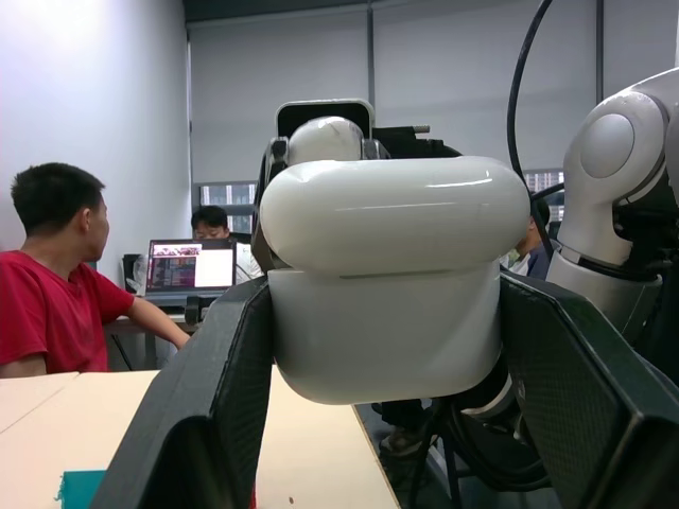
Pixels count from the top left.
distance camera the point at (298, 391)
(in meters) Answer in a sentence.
Its depth is about 0.093 m.
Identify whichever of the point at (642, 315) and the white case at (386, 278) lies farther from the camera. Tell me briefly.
Farther: the point at (642, 315)
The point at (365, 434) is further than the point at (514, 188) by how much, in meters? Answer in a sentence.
That's about 0.411 m.
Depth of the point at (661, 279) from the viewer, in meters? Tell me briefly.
0.264 m or so.
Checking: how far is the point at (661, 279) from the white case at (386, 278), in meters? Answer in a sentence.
The distance is about 0.266 m.
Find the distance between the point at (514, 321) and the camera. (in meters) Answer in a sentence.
I'd say 0.088 m.
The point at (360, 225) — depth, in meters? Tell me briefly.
Estimated at 0.077 m.
